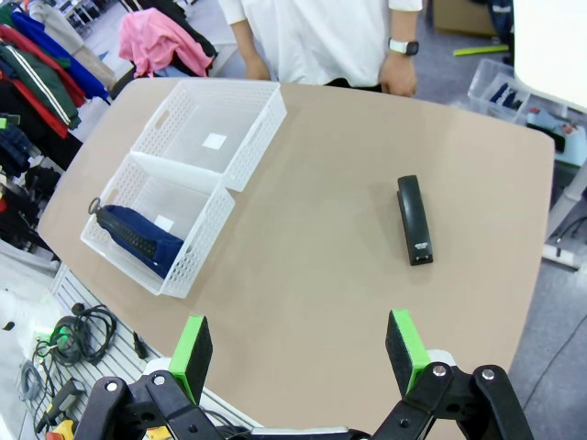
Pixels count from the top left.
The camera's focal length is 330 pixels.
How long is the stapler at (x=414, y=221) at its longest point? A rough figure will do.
About 12 cm.
